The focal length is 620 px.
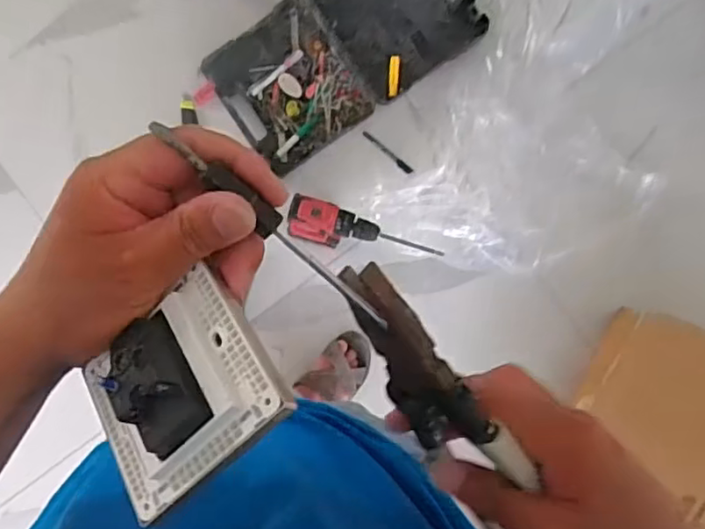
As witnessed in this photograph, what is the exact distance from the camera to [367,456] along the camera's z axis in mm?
384

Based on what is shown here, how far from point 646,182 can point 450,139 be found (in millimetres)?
421

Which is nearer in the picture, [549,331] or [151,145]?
[151,145]

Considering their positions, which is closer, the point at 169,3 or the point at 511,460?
the point at 511,460

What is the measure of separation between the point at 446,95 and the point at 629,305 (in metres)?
0.57

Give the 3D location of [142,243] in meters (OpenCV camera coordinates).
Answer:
(-0.086, -0.008, 0.245)

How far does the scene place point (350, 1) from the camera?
4.648ft

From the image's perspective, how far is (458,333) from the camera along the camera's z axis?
4.436 feet

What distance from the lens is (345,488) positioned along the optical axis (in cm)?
34.2

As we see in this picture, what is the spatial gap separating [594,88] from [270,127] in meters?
0.75

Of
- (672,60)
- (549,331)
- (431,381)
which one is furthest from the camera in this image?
(672,60)

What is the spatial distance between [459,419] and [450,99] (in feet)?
3.87

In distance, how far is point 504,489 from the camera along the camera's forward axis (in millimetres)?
293

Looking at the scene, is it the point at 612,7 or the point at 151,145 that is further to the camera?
the point at 612,7

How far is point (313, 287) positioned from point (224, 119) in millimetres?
405

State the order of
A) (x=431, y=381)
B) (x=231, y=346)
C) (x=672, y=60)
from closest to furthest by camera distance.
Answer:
(x=231, y=346), (x=431, y=381), (x=672, y=60)

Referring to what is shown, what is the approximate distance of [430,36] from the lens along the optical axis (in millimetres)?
1375

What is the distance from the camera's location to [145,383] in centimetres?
22.9

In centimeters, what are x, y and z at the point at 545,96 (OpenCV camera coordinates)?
(40.1, -35.1, 145.6)

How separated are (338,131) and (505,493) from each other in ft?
3.82

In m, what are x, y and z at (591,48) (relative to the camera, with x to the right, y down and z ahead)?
(0.488, -0.444, 1.458)

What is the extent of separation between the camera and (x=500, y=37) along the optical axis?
1.45m

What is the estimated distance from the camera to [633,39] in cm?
150.5
